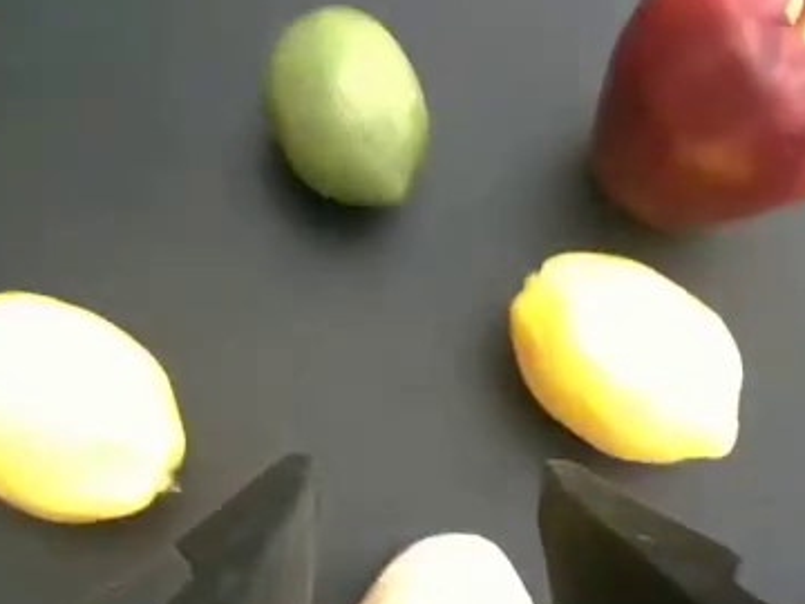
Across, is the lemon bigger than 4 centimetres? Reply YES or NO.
YES.
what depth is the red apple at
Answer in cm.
18.2 centimetres.
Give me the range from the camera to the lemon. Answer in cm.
18.5 centimetres.
